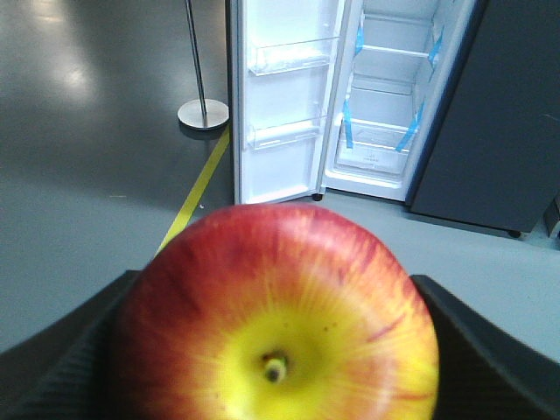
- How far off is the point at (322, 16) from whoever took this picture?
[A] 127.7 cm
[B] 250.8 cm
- [A]
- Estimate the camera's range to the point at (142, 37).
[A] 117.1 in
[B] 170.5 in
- [A]
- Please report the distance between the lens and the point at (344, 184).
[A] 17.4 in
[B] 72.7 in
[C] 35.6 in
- [B]
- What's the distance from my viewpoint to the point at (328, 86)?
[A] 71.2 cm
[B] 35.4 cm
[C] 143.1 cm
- [C]
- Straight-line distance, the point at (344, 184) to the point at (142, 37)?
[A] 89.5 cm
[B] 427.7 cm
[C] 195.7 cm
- [C]
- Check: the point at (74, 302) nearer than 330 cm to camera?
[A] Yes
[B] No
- [A]
